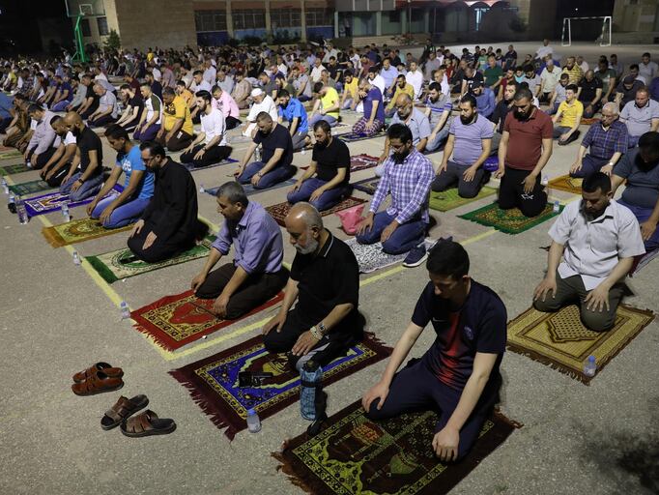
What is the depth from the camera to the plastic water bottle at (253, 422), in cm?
429.7
